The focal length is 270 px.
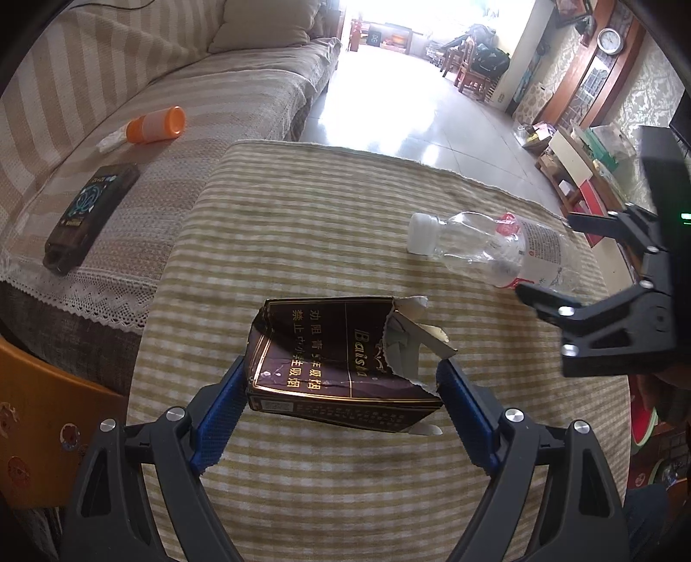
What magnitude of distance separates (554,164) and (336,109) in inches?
57.11

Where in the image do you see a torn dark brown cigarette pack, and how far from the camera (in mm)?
(332, 368), 102 mm

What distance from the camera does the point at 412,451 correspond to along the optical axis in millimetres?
138

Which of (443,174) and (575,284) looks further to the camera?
(443,174)

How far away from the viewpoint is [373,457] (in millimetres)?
134

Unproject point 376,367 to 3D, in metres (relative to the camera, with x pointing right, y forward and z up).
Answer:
(0.012, 0.102, -0.030)

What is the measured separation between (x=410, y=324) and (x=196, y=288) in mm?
143

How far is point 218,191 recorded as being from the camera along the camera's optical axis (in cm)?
20.7

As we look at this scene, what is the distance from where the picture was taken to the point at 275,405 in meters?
0.091

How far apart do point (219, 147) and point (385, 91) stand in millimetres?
1777

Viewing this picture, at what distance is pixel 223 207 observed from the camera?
0.654 feet

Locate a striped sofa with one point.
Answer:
(172, 65)

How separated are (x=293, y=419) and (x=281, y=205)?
0.536 feet

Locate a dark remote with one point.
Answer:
[90, 212]

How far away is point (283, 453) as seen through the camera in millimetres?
127

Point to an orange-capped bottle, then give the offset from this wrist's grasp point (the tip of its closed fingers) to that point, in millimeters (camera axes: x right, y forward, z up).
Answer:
(156, 126), offset (-317, 161, 310)

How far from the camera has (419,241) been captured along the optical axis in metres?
0.189

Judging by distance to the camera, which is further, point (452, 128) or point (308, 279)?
point (452, 128)

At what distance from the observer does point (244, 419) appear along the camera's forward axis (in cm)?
13.2

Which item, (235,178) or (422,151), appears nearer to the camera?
(235,178)

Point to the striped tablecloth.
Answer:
(302, 225)

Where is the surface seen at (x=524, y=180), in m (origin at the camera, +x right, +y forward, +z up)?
(1.082, 1.248, 0.673)
